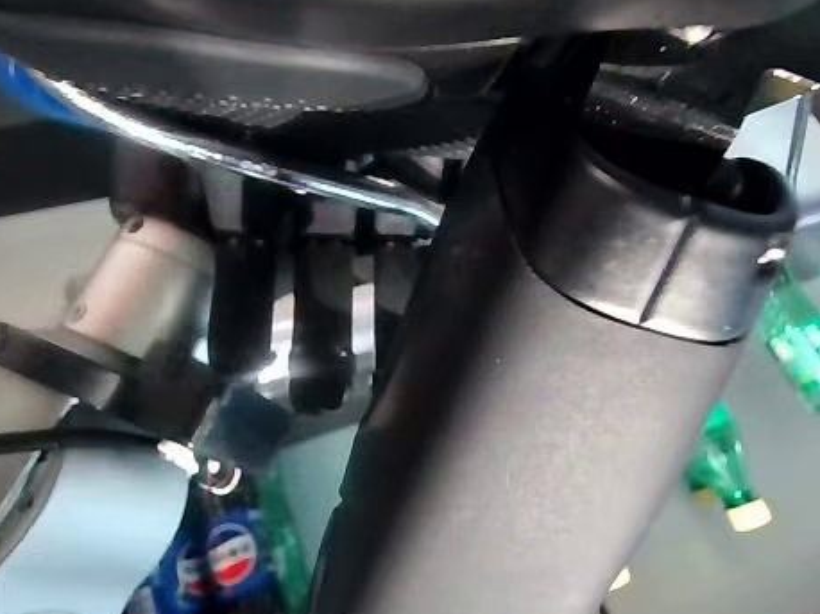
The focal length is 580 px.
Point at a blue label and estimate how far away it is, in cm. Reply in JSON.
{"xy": [242, 573], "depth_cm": 50.7}
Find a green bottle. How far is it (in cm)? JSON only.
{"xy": [815, 355], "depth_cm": 50.9}
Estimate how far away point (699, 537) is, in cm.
65.3
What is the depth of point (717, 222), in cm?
7.5
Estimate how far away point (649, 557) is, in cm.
64.2
